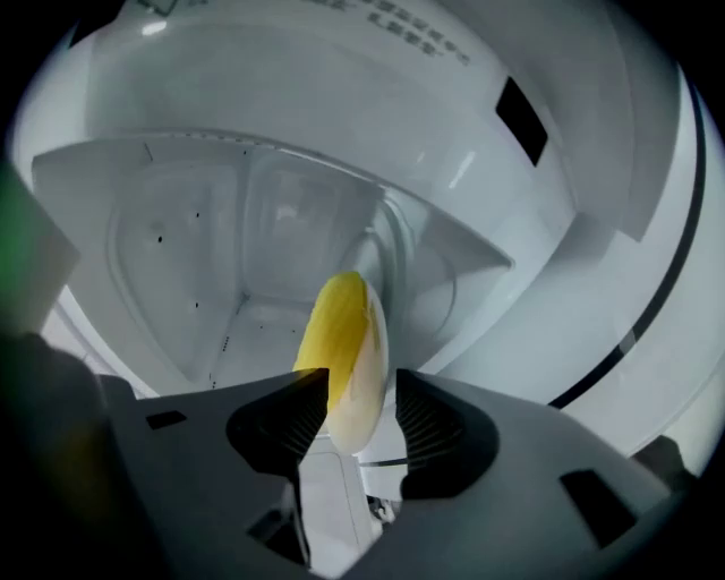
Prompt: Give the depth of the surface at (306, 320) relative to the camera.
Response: 0.38 m

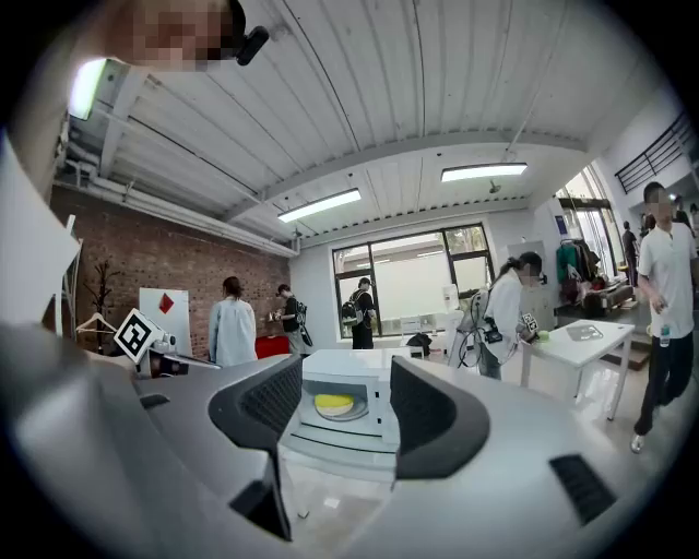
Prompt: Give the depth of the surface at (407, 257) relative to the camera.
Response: 3.56 m

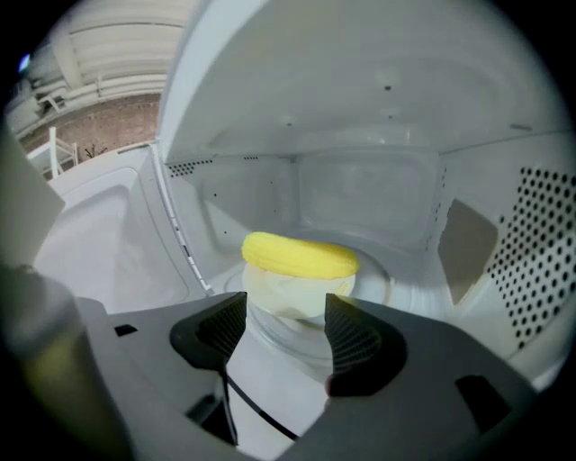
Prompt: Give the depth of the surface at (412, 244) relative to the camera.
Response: 0.20 m

